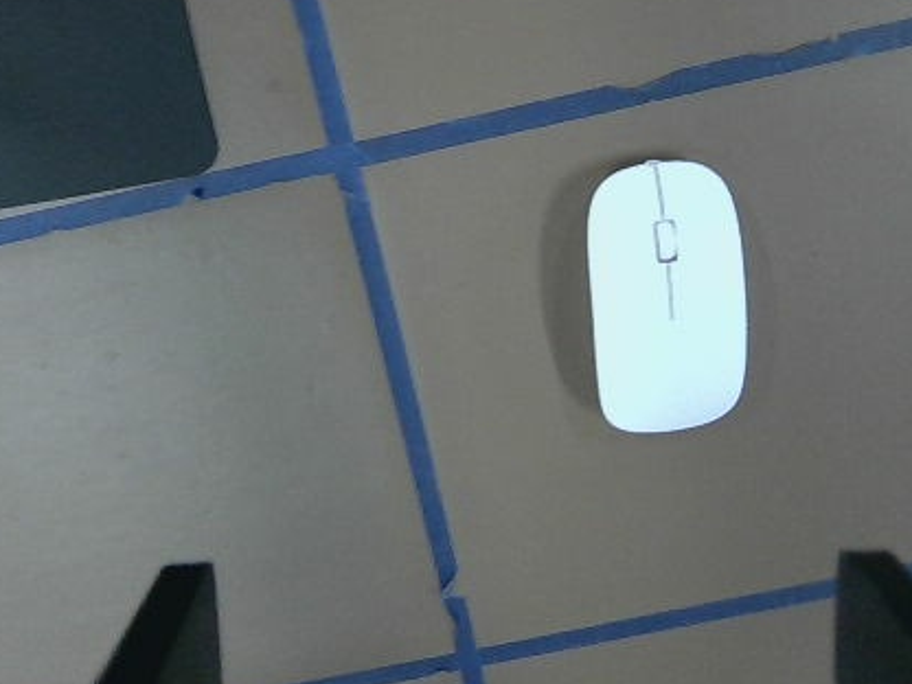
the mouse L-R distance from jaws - right by 2.7 in
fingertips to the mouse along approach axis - 8.9 in
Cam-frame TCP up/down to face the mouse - up
